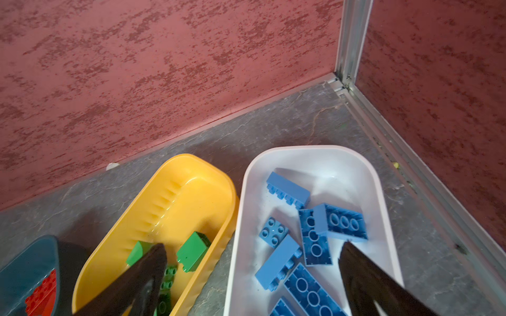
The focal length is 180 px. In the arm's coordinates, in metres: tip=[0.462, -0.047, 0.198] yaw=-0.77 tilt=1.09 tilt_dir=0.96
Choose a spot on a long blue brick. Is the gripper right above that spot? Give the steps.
Long blue brick: pixel (278, 265)
Where the gripper would land: (286, 270)
Error right in the picture ≈ -0.009 m
Error up in the picture ≈ 0.005 m
Picture right, in the arm's axes = (cos(yaw), sin(yaw)) = (cos(-0.77), sin(-0.77)) = (0.718, -0.696)
Picture up, in the arm's axes = (-sin(yaw), cos(yaw)) = (0.696, 0.718)
Move = error right · picture right + error up · picture up = -0.009 · (0.718, -0.696) + 0.005 · (0.696, 0.718) = (-0.003, 0.010) m
Goal = tip + move = (0.462, -0.047) + (-0.003, 0.010) = (0.459, -0.037) m
Length of the move = √((-0.003)² + 0.010²) = 0.010 m
Lined up (within 0.02 m)? 0.010 < 0.02, so yes
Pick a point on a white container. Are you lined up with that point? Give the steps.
White container: pixel (331, 170)
Where the gripper would land: (286, 270)
Error right in the picture ≈ 0.081 m
Error up in the picture ≈ 0.119 m
Picture right, in the arm's axes = (cos(yaw), sin(yaw)) = (cos(-0.77), sin(-0.77)) = (0.718, -0.696)
Picture up, in the arm's axes = (-sin(yaw), cos(yaw)) = (0.696, 0.718)
Move = error right · picture right + error up · picture up = 0.081 · (0.718, -0.696) + 0.119 · (0.696, 0.718) = (0.141, 0.029) m
Goal = tip + move = (0.462, -0.047) + (0.141, 0.029) = (0.603, -0.018) m
Length of the move = √(0.141² + 0.029²) = 0.144 m
Lined up (within 0.02 m)? 0.144 ≥ 0.02, so no
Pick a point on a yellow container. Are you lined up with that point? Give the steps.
Yellow container: pixel (187, 200)
Where the gripper would land: (286, 270)
Error right in the picture ≈ -0.173 m
Error up in the picture ≈ 0.109 m
Picture right, in the arm's axes = (cos(yaw), sin(yaw)) = (cos(-0.77), sin(-0.77)) = (0.718, -0.696)
Picture up, in the arm's axes = (-sin(yaw), cos(yaw)) = (0.696, 0.718)
Move = error right · picture right + error up · picture up = -0.173 · (0.718, -0.696) + 0.109 · (0.696, 0.718) = (-0.048, 0.199) m
Goal = tip + move = (0.462, -0.047) + (-0.048, 0.199) = (0.414, 0.152) m
Length of the move = √((-0.048)² + 0.199²) = 0.205 m
Lined up (within 0.02 m)? 0.205 ≥ 0.02, so no
